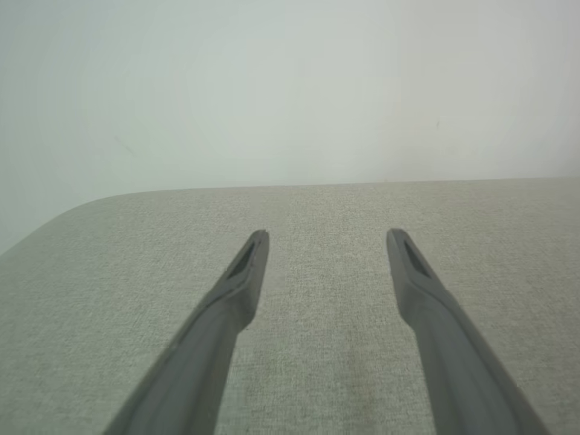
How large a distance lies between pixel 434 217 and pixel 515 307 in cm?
12.5

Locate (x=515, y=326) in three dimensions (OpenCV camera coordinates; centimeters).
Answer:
(14.3, 6.9, 16.7)

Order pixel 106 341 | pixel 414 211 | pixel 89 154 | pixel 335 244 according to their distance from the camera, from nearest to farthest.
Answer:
pixel 106 341
pixel 335 244
pixel 414 211
pixel 89 154

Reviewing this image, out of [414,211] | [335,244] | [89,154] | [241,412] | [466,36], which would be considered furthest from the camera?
[89,154]

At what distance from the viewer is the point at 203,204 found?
357mm

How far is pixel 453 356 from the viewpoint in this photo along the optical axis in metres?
0.059

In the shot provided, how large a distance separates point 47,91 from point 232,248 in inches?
19.06

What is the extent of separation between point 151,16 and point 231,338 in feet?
1.750

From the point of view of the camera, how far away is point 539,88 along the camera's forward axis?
0.461 metres

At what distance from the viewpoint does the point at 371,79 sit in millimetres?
478

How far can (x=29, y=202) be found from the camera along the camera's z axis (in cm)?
61.7

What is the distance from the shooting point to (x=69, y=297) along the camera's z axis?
0.241 metres

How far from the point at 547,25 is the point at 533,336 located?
526 millimetres

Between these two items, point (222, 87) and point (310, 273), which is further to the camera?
point (222, 87)

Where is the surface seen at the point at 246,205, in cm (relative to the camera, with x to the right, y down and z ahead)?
(-4.8, -1.3, 34.3)

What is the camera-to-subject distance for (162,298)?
224 millimetres

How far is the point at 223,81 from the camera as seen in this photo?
494mm

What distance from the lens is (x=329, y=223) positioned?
28.8cm

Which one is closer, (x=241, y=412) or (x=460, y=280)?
(x=241, y=412)

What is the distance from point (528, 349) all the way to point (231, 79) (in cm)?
51.0

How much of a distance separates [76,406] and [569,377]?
0.273 m

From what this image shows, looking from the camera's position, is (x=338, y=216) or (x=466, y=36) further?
(x=466, y=36)

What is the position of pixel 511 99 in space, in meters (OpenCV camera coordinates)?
(0.387, -0.208, 0.474)
